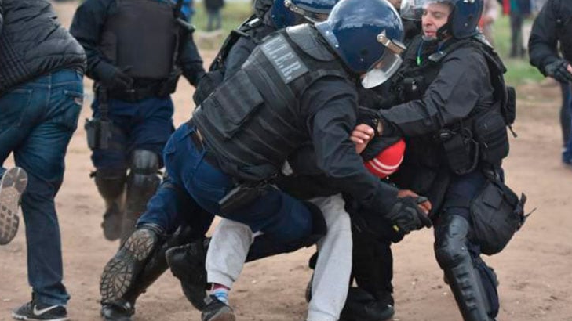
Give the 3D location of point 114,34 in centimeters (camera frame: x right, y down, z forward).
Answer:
(-106, -78, 718)

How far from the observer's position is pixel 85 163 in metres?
11.1

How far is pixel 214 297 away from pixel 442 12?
1.76 metres

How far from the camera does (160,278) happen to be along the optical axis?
7.19m

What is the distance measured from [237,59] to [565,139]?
19.9 feet

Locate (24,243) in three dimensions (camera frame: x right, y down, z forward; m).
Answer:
(-1.80, 0.57, 7.96)

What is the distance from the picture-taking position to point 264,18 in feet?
19.7

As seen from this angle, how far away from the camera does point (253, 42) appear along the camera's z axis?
19.2 ft

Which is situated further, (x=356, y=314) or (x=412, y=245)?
(x=412, y=245)

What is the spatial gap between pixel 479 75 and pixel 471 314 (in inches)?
44.4

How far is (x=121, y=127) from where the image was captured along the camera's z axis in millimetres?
7322

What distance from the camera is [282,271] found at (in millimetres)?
7334

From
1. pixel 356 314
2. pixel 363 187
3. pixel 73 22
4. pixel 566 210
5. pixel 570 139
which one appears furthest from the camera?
pixel 570 139

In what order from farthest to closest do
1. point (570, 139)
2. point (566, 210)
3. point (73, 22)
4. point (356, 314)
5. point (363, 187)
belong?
point (570, 139) → point (566, 210) → point (73, 22) → point (356, 314) → point (363, 187)

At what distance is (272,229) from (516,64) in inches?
587

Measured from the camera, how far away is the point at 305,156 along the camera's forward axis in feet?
17.3

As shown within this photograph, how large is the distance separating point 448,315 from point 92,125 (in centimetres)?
246

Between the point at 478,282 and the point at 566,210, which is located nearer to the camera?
the point at 478,282

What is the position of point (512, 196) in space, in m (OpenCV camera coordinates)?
(1.12, 0.18, 5.67)

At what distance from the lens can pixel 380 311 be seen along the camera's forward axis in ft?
20.1

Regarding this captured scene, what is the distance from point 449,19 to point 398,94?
0.44 metres

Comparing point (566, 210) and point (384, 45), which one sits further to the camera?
point (566, 210)

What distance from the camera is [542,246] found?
792cm
